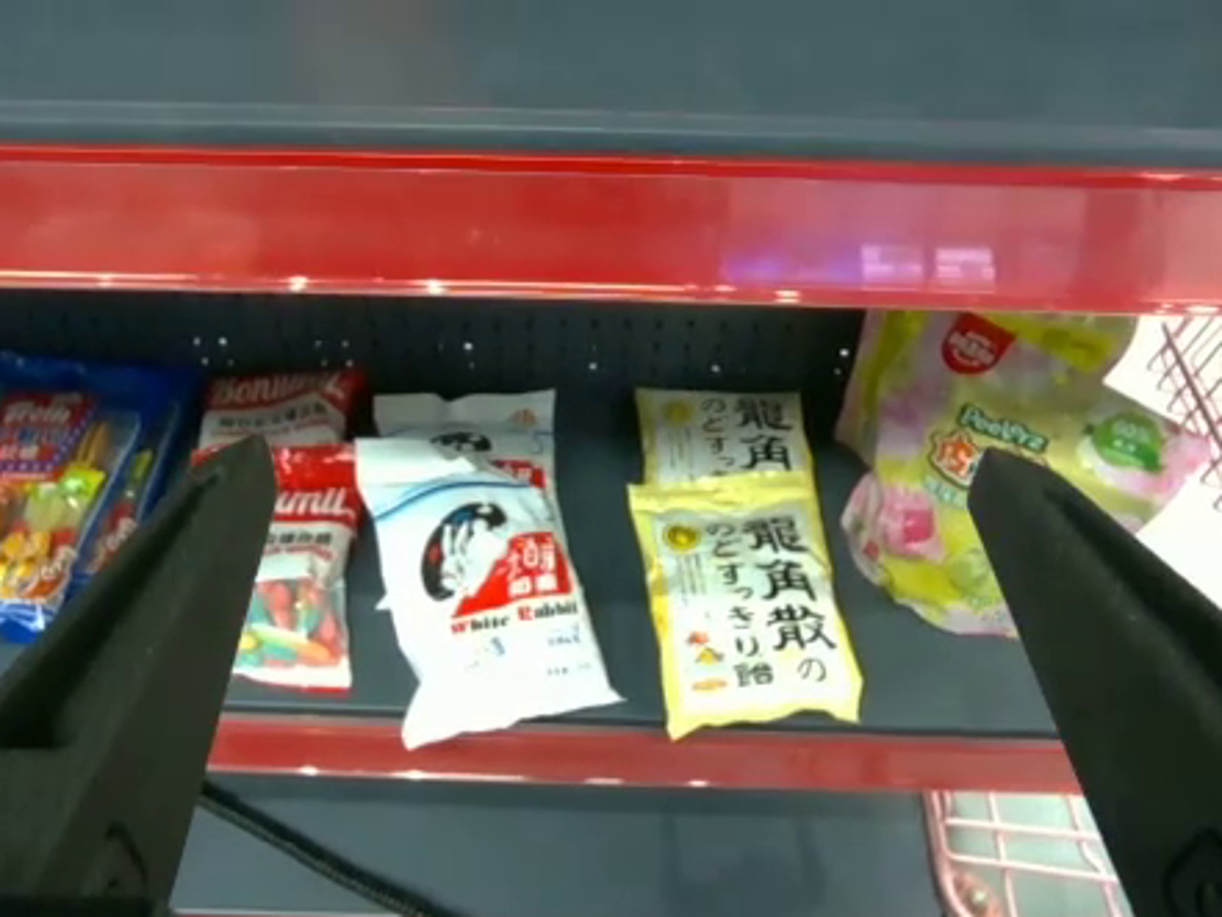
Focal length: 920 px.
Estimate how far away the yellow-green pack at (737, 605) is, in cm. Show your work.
Real size: about 10.3 cm
Edge pixels: (655, 619), (833, 589)
Size in the image = sqrt((833 - 655)^2 + (619 - 589)^2) = 181 px
Distance from the camera = focal length * real size / size in the image = 920 * 10.3 / 181 = 52.4 cm
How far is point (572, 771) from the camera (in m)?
0.490
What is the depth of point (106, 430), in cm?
56.8
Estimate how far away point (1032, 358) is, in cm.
44.6
